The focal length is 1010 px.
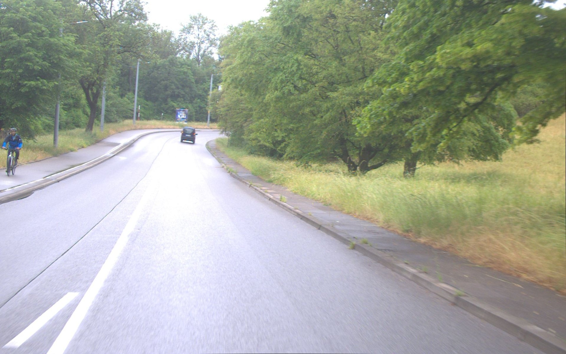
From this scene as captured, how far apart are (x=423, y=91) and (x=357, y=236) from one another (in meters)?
3.51

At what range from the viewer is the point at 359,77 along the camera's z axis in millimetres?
46262

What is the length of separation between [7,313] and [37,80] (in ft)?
166

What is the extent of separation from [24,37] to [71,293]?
49.9 metres

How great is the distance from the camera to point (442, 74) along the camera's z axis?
48.6 ft

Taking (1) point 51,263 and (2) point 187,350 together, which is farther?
(1) point 51,263

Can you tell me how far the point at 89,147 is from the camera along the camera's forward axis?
75579 mm

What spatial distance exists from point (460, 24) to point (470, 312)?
7.06 metres

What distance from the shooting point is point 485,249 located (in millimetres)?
14177

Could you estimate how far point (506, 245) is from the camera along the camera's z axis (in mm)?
13591

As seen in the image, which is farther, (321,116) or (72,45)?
(72,45)

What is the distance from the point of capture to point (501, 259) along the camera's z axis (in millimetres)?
13546

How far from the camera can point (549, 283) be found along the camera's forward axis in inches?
461

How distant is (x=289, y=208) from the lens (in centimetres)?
2737

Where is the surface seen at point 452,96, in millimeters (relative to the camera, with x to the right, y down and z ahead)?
(2743, -1221, 16148)

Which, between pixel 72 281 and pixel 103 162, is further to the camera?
pixel 103 162

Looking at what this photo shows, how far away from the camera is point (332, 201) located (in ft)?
96.2

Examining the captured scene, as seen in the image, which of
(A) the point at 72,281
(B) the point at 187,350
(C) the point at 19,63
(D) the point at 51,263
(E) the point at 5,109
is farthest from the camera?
(E) the point at 5,109

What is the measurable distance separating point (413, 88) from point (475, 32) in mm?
1347

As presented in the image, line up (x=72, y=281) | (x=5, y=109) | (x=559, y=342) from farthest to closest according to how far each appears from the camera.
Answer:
(x=5, y=109)
(x=72, y=281)
(x=559, y=342)

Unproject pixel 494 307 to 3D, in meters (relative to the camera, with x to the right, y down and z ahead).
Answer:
(2.09, 1.30, 9.91)

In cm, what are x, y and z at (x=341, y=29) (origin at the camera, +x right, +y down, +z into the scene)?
(290, -688, 4874)

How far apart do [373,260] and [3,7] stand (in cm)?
5154
